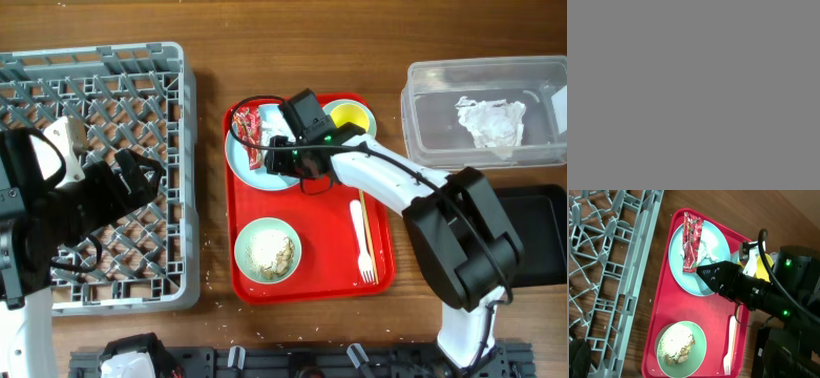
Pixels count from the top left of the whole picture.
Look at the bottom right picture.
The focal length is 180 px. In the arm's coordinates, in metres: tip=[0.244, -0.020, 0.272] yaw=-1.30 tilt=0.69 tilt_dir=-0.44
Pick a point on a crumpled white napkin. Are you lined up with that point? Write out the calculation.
Crumpled white napkin: pixel (708, 250)
Going straight down, the gripper lands at: (606, 306)
Offset right in the image ≈ 0.245 m
Offset up in the image ≈ 0.138 m
Image right, in the arm's axes = (cos(yaw), sin(yaw)) = (cos(-1.30), sin(-1.30)) = (0.267, -0.964)
Image up, in the arm's axes = (-sin(yaw), cos(yaw)) = (0.964, 0.267)
Move = offset right · image right + offset up · image up = 0.245 · (0.267, -0.964) + 0.138 · (0.964, 0.267) = (0.198, -0.199) m
Goal = tip + move = (0.244, -0.020) + (0.198, -0.199) = (0.442, -0.219) m
Length of the move = √(0.198² + (-0.199)²) = 0.281 m
Lined up (within 0.02 m)? 0.281 ≥ 0.02, so no
